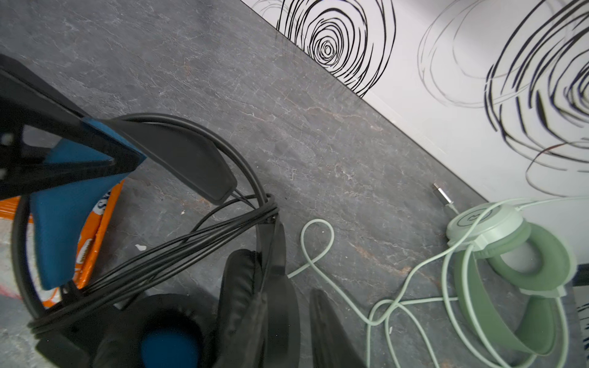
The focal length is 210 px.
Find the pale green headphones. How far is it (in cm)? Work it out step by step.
Position in the image: (502, 231)
Edges: (493, 342), (527, 221)
Size in pixels = sqrt((527 - 493)^2 + (342 - 221)^2) = 126 px
Real size: about 16.6 cm
Depth = focal length * real size / size in pixels = 210 * 16.6 / 126 = 27.7 cm
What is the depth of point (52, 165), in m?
0.13
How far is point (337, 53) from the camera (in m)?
0.53
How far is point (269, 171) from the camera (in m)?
0.33
